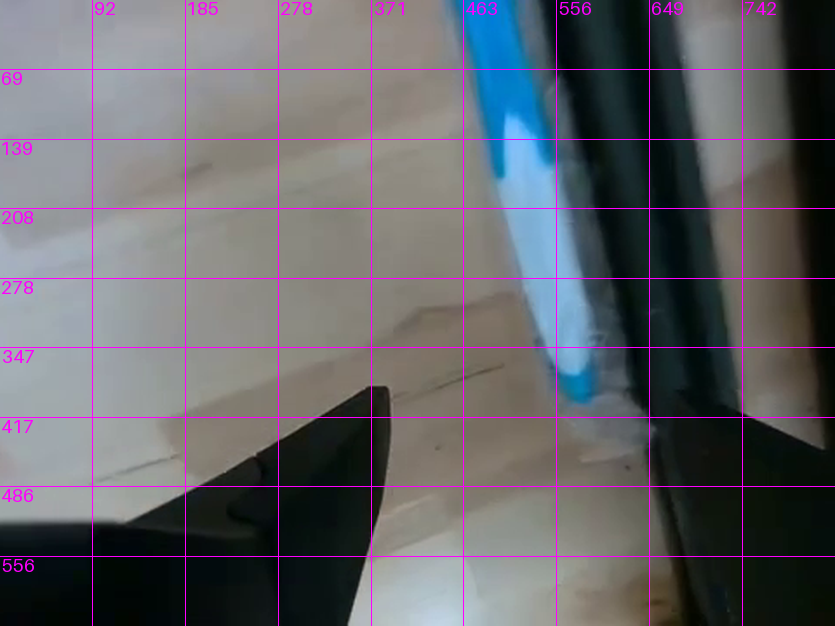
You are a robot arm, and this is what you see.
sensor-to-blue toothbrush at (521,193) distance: 113 millimetres
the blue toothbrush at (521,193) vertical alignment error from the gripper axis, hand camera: 38 millimetres up
